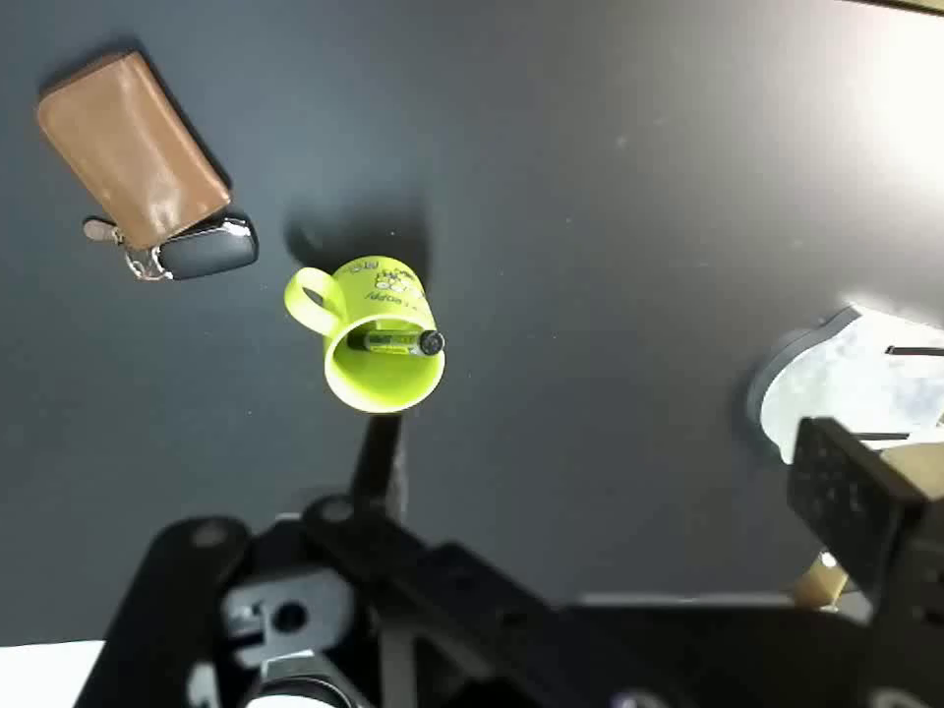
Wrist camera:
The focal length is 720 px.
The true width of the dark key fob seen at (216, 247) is 37 millimetres.
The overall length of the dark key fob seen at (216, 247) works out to 75 millimetres.
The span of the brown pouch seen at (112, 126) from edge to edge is 78 millimetres.
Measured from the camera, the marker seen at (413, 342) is 523 millimetres away.
